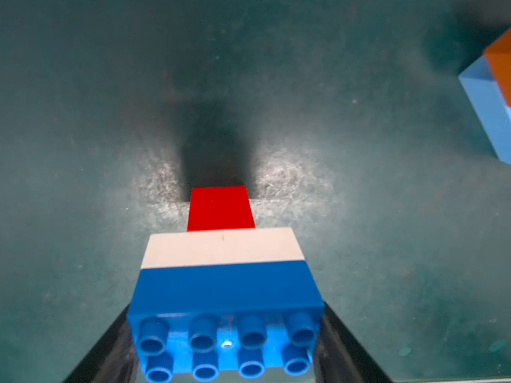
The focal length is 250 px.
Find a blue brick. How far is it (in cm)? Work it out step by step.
Location: (195, 303)
Opposite edges: (130, 327), (321, 315)
Apparent size = √((321 - 130)² + (327 - 315)²) = 191 px
Real size ≈ 5.9 cm
Distance from the camera = focal length · real size / apparent size = 250 · 5.9 / 191 = 7.7 cm
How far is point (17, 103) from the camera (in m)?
0.120
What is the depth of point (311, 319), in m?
0.078
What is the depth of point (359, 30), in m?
0.108
